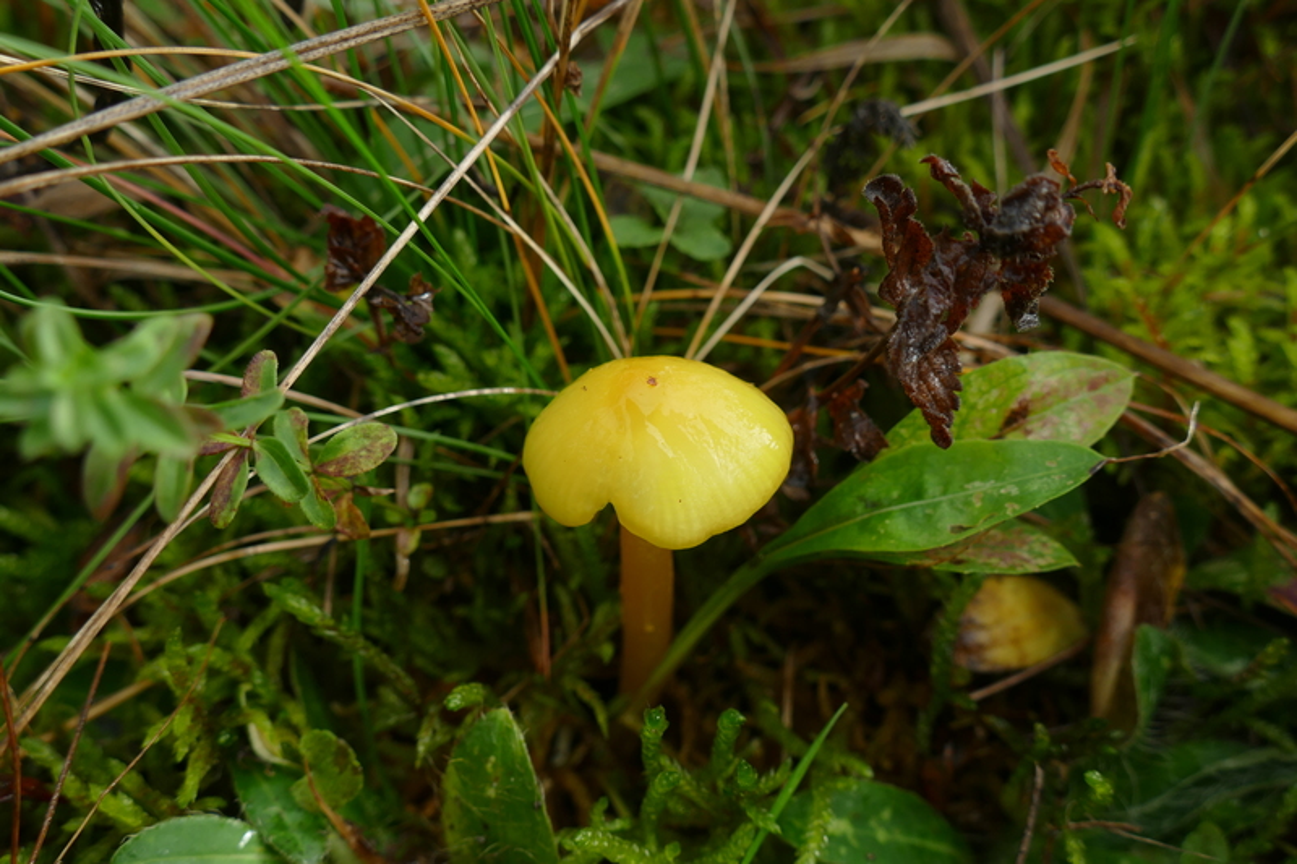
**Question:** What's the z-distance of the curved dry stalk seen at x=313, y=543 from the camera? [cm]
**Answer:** I'd estimate 13.5cm.

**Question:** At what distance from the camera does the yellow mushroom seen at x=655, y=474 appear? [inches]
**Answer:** Its depth is about 3.8in.

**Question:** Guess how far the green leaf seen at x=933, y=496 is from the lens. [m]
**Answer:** I'd say 0.113m.

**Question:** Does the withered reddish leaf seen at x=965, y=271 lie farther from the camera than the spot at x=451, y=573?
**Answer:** No

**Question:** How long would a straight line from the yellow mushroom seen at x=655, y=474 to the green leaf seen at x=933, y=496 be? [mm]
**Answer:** It comes to 36mm.

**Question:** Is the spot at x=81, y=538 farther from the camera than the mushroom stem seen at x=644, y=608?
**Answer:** Yes

